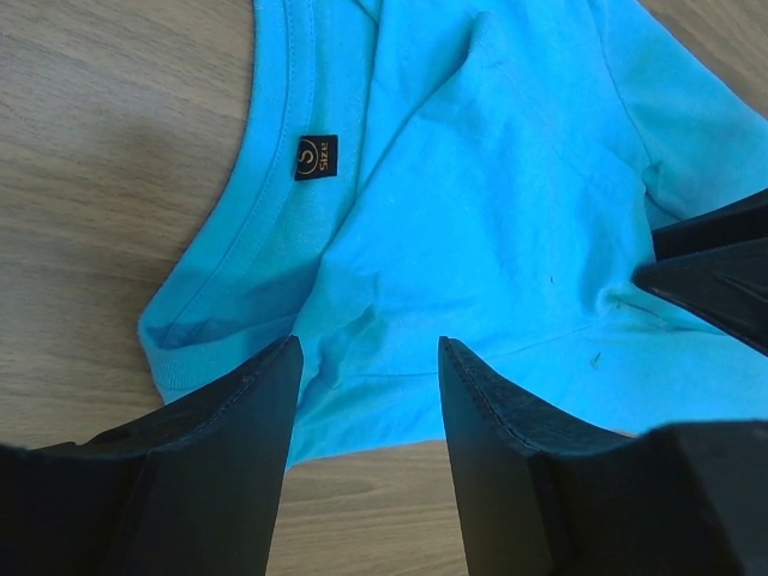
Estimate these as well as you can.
Given the gripper's current pointing direction, how far ahead of the fingertips is the small dark label?
Answer:
73 mm
Find the depth of the t-shirt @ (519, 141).
Answer:
209 mm
What side-to-side motion aligns the claw with the small dark label?
Answer:
left by 20 mm
How far must I translate sideways so my jaws align with the t-shirt?
Answer:
right by 65 mm
